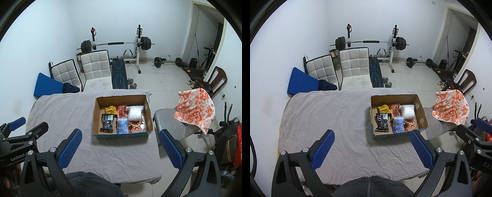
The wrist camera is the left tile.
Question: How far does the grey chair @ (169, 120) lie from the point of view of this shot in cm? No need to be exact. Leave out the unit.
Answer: 90

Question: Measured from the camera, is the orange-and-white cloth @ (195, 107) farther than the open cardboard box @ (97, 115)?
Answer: yes

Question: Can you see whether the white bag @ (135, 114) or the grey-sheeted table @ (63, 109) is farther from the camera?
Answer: grey-sheeted table

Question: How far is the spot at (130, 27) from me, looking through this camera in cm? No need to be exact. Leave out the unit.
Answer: 154

